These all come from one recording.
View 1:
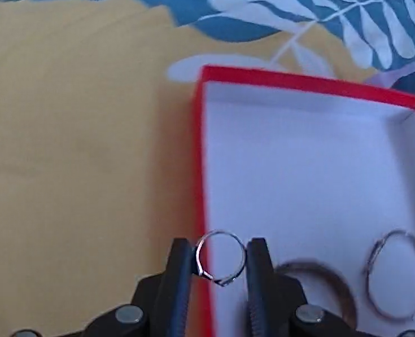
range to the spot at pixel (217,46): 28.1cm.
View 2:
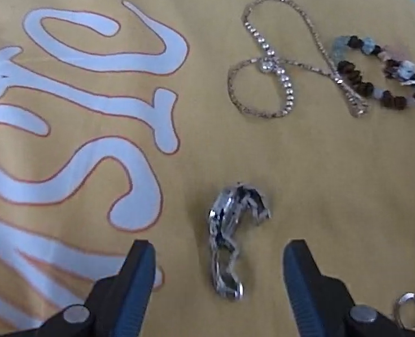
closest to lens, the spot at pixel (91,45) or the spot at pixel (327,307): The spot at pixel (327,307).
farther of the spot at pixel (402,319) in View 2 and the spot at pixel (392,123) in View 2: The spot at pixel (392,123) in View 2.
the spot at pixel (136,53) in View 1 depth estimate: 26.3cm.
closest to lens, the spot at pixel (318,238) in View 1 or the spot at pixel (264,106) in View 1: The spot at pixel (318,238) in View 1.
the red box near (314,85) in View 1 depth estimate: 24.6cm.
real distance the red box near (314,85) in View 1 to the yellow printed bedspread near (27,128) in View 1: 21.1cm.
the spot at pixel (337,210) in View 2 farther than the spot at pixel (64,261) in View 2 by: 3.7cm.
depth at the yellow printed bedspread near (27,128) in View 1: 21.7cm.
